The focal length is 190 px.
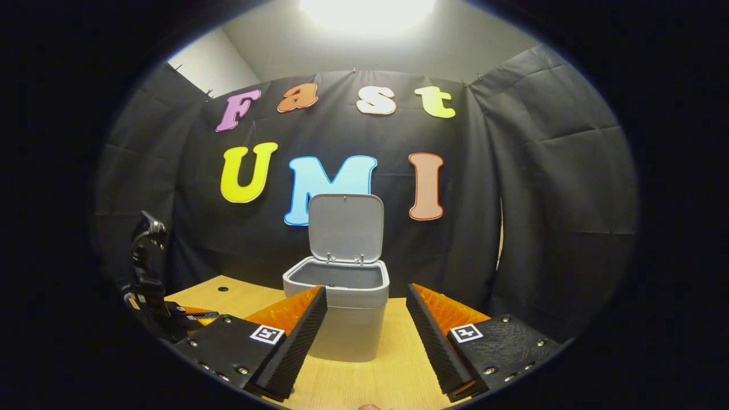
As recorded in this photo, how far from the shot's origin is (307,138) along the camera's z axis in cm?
67.1

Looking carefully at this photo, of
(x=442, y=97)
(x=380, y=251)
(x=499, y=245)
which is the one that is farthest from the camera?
(x=442, y=97)

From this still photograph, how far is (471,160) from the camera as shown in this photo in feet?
2.247

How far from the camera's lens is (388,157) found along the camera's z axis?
2.209 feet

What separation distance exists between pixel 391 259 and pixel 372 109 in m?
0.742

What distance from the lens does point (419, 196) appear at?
67.7 cm

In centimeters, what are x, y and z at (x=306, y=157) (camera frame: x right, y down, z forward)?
(-23.7, -23.9, 65.5)

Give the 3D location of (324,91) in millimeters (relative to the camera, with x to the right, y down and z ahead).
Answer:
(-210, -665, 692)

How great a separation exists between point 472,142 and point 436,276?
717 millimetres

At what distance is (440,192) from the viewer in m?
0.693

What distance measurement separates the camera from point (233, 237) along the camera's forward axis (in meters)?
0.641

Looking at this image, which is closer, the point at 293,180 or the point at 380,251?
the point at 380,251

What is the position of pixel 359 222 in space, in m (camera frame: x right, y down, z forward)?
(-0.019, 0.032, 0.447)

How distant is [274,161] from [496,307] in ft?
3.976

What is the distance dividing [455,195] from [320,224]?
567 millimetres

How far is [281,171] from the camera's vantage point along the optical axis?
655 mm

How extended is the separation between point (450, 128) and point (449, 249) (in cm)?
63.3

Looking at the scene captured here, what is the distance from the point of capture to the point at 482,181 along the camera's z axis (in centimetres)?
66.3

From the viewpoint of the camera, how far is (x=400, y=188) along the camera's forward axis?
67.2cm

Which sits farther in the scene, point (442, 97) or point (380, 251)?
point (442, 97)

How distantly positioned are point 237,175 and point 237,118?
401 mm

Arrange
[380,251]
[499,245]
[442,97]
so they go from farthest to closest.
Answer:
[442,97]
[499,245]
[380,251]

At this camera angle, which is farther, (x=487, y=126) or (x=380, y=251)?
(x=487, y=126)
